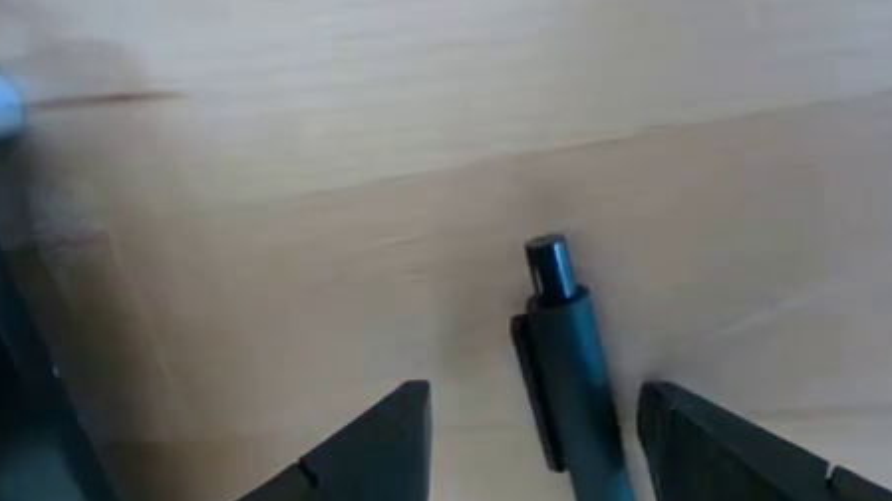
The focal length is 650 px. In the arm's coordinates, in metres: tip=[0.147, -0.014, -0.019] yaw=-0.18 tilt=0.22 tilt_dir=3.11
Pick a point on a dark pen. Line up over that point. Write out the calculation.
Dark pen: pixel (581, 428)
Going straight down, the gripper lands at: (523, 408)
Gap right in the picture ~ 0.010 m
Gap up in the picture ~ 0.003 m
Picture right, in the arm's axes = (cos(yaw), sin(yaw)) = (cos(-0.18), sin(-0.18)) = (0.984, -0.179)
Picture up, in the arm's axes = (-sin(yaw), cos(yaw)) = (0.179, 0.984)
Move = gap right * picture right + gap up * picture up = 0.010 * (0.984, -0.179) + 0.003 * (0.179, 0.984) = (0.010, 0.001) m
Goal = tip + move = (0.147, -0.014) + (0.010, 0.001) = (0.157, -0.013) m
Distance to move = sqrt(0.010**2 + 0.001**2) = 0.010 m
Already lined up (within 0.02 m)? 0.010 < 0.02, so yes
